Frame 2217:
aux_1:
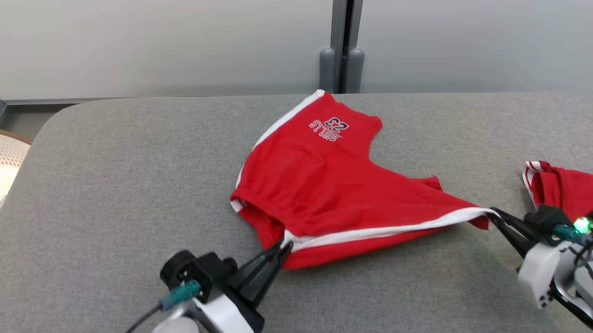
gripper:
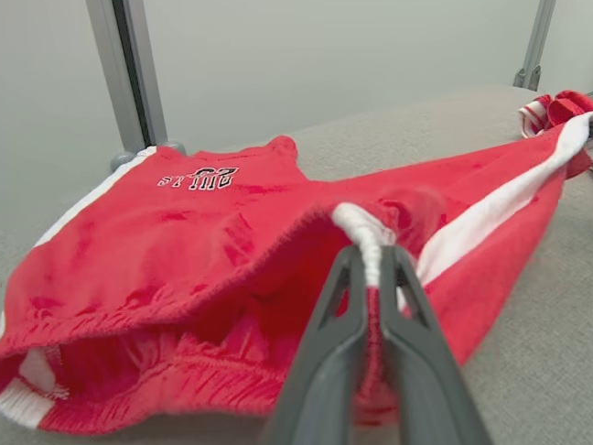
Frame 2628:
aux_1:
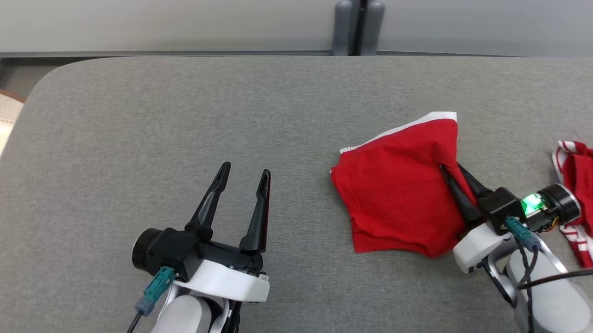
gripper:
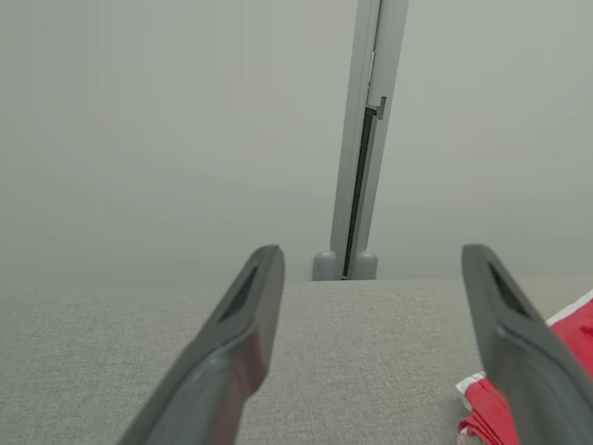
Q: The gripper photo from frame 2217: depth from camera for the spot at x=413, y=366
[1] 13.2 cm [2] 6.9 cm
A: 2
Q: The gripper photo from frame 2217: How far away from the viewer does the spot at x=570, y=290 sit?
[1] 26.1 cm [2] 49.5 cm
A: 1
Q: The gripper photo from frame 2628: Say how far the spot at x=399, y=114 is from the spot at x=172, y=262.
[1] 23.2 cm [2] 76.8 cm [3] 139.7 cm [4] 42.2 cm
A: 4
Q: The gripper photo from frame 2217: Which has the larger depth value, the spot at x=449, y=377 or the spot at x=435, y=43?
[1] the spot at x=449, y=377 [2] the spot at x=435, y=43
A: 2
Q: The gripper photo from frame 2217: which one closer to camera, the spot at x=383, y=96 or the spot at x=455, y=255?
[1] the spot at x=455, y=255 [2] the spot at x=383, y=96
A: 1
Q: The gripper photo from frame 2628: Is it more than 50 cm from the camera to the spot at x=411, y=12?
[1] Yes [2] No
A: 1
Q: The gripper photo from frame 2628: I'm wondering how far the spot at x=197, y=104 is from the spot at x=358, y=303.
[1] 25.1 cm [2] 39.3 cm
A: 2
